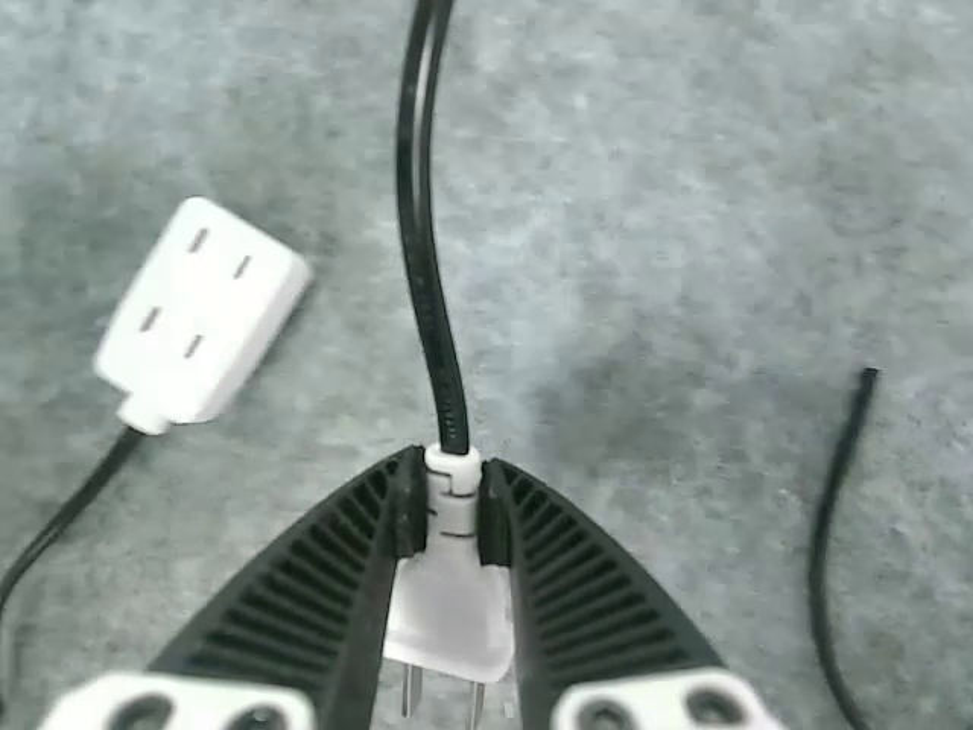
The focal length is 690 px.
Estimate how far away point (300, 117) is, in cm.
19.0
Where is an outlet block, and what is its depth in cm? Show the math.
Position in the image: (199, 326)
Edge pixels: (129, 428), (254, 228)
Apparent size = sqrt((254 - 129)**2 + (428 - 228)**2) = 236 px
Real size ~ 5.9 cm
Depth = focal length * real size / apparent size = 690 * 5.9 / 236 = 17.3 cm
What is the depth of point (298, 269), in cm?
17.7
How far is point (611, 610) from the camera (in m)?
0.09
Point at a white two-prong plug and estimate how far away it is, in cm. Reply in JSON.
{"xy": [449, 595], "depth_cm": 13.7}
